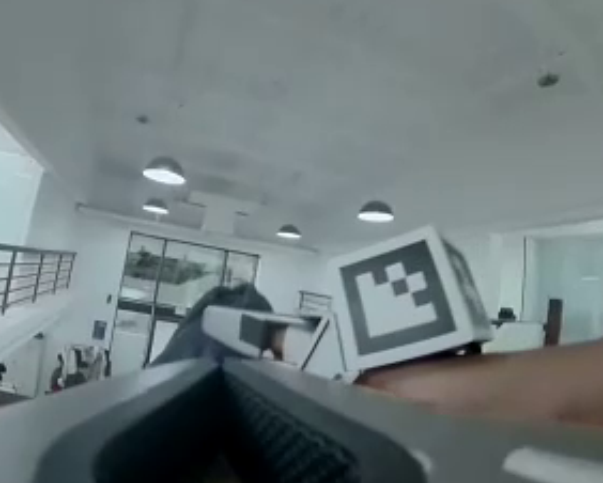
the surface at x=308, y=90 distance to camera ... 360.7cm
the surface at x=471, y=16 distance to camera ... 238.0cm
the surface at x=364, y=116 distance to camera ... 405.3cm
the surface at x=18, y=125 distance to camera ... 204.9cm
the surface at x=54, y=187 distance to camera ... 406.3cm
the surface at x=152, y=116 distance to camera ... 419.9cm
